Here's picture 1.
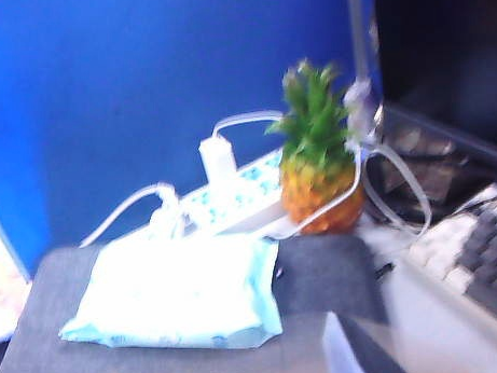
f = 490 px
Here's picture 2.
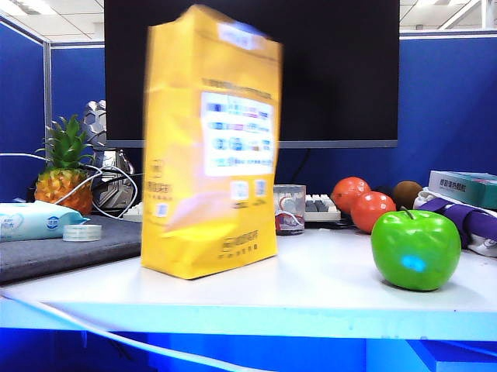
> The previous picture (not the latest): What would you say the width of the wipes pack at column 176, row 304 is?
12.6 centimeters.
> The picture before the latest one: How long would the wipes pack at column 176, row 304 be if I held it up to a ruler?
21.5 centimeters.
